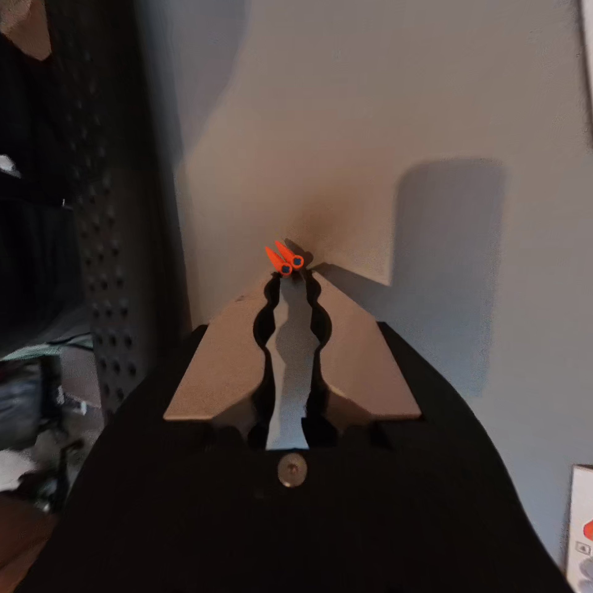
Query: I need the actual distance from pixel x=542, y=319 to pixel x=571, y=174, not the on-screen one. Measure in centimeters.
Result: 6.4 cm
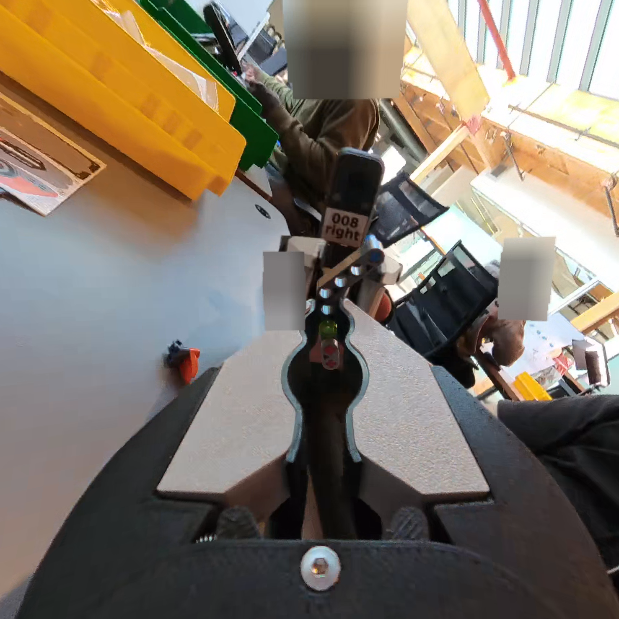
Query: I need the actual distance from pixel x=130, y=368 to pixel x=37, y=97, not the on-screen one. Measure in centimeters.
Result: 31.6 cm
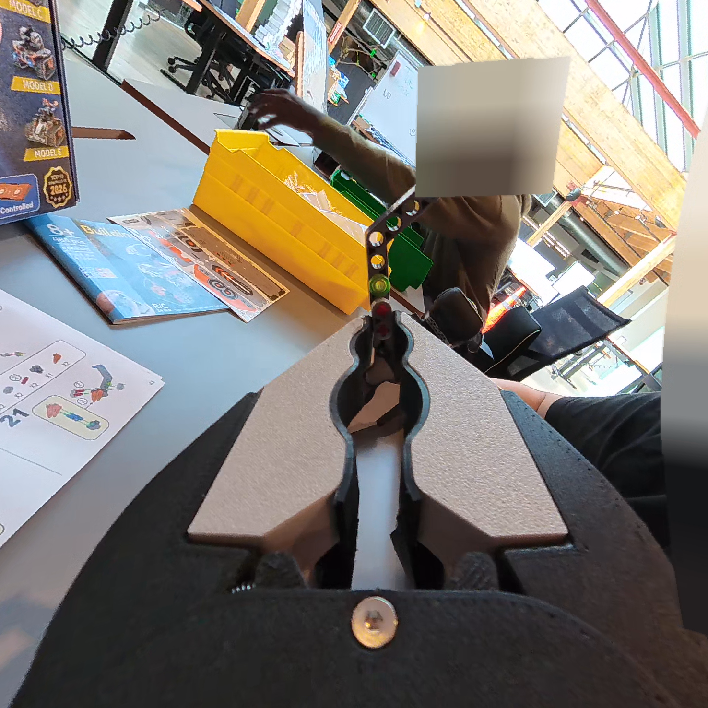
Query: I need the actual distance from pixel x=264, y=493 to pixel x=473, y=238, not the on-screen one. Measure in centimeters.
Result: 101.4 cm
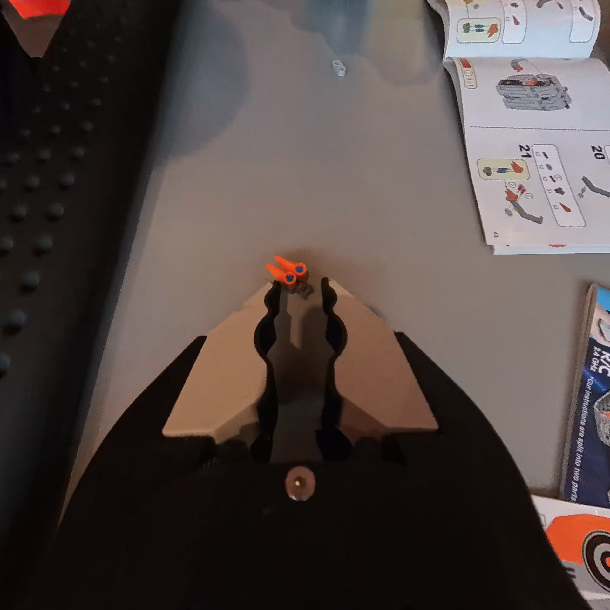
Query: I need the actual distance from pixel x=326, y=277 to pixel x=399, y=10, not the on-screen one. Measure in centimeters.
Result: 28.6 cm
